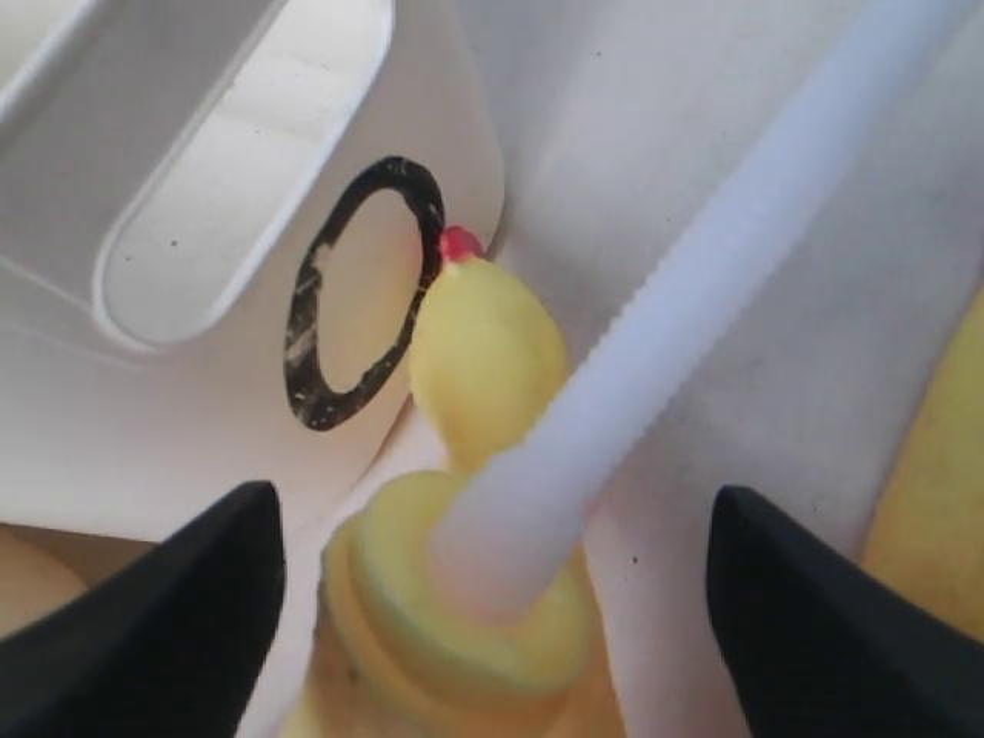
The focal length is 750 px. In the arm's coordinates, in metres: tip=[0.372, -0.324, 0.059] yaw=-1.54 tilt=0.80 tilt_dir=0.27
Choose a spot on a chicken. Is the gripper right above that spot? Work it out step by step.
Chicken: pixel (489, 365)
Where the gripper would land: (500, 535)
Gap right in the image ≈ -0.010 m
Gap up in the image ≈ 0.041 m
Image right, in the arm's axes = (cos(yaw), sin(yaw)) = (cos(-1.54), sin(-1.54)) = (0.031, -1.000)
Image up, in the arm's axes = (-sin(yaw), cos(yaw)) = (1.000, 0.031)
Move = gap right * image right + gap up * image up = -0.010 * (0.031, -1.000) + 0.041 * (1.000, 0.031) = (0.041, 0.011) m
Target = tip + move = (0.372, -0.324) + (0.041, 0.011) = (0.413, -0.313) m
Length of the move = sqrt(0.041^2 + 0.011^2) = 0.042 m
Lined up (within 0.02 m)? 0.042 >= 0.02, so no
